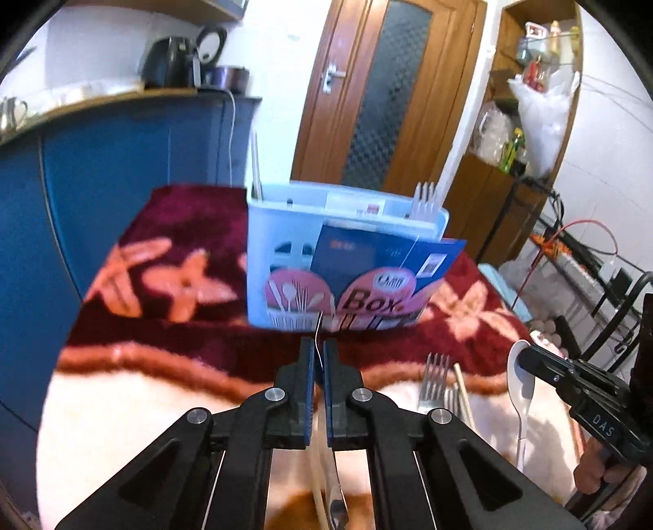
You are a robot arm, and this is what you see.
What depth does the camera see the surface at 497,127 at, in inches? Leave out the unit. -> 33
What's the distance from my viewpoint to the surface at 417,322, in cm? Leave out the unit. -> 27
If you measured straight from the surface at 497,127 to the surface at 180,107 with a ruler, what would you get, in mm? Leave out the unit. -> 1355
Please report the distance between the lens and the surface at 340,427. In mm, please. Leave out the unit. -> 68
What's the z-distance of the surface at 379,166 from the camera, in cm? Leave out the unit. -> 133
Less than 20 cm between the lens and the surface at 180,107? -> No.
